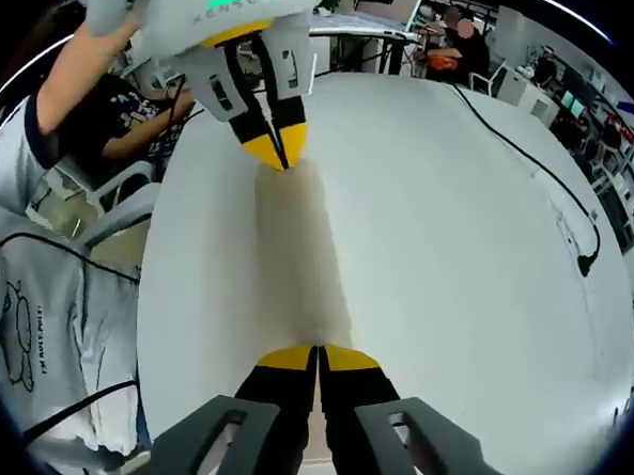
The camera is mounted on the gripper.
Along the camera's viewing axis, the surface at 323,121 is 28.5 centimetres out.
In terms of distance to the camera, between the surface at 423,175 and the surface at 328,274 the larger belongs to the surface at 423,175.
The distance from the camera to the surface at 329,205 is 20.8 centimetres.
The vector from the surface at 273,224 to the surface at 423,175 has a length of 17.6 centimetres.
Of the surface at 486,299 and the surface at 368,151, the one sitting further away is the surface at 368,151.
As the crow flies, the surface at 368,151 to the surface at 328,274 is 16.2 centimetres.
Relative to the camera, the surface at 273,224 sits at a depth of 19.7 centimetres.
